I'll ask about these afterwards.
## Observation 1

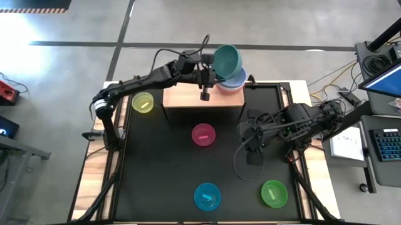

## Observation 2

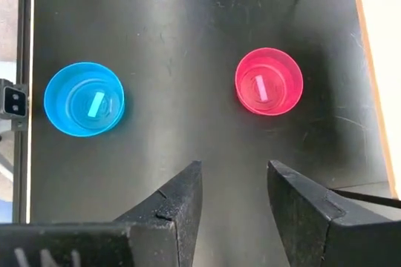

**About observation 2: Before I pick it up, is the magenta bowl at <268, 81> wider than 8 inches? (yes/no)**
no

